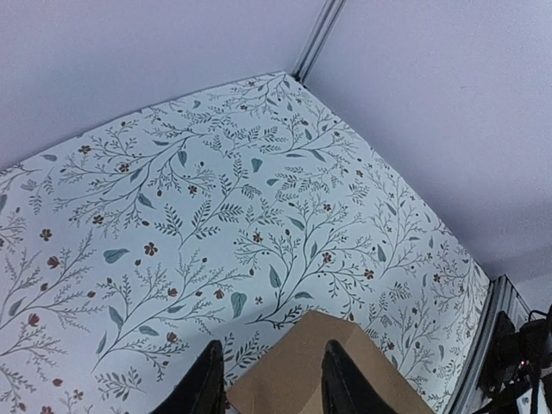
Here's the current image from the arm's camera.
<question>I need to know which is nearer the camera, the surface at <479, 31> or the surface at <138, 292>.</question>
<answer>surface at <138, 292></answer>
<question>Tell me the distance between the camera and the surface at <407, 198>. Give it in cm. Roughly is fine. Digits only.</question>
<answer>56</answer>
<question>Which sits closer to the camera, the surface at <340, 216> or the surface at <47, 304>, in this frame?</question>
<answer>surface at <47, 304></answer>
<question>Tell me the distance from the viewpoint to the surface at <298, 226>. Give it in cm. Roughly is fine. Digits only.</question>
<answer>43</answer>
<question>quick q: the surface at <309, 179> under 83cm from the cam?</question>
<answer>yes</answer>
